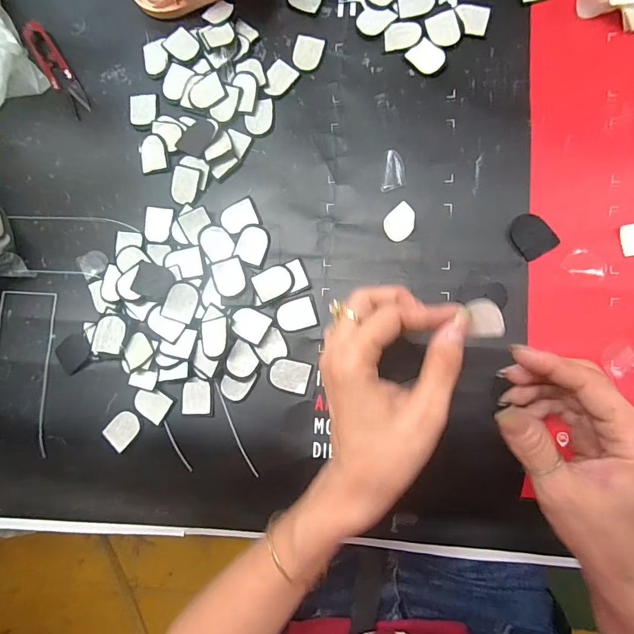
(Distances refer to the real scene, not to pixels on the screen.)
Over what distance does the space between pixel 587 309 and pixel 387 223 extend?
0.163 metres

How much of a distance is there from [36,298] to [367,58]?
35.4cm

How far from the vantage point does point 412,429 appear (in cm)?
20.5

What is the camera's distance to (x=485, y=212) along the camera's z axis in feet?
1.009

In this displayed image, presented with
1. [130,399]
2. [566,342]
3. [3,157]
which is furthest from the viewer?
[3,157]

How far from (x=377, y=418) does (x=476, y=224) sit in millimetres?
187

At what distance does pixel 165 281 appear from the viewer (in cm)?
32.1

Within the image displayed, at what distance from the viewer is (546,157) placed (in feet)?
0.996

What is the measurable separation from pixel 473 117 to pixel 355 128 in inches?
3.74

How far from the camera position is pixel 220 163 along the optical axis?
13.01 inches

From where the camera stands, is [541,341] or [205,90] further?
[205,90]

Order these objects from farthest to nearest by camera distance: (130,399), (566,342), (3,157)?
(3,157) → (130,399) → (566,342)

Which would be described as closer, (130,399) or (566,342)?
(566,342)

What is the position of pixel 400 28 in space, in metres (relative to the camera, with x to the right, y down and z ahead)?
(0.070, -0.241, 0.324)

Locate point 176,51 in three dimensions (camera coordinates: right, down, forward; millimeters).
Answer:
(-125, -235, 344)

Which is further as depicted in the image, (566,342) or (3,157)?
(3,157)

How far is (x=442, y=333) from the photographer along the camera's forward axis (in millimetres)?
216

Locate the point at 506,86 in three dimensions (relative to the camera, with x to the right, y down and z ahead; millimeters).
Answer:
(154, -187, 315)

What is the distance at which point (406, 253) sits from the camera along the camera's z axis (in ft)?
1.032

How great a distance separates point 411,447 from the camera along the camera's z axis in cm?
20.5

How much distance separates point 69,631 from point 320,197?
1.549 meters

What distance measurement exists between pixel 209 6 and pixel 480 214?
0.301m

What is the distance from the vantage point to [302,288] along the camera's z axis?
32.0 cm
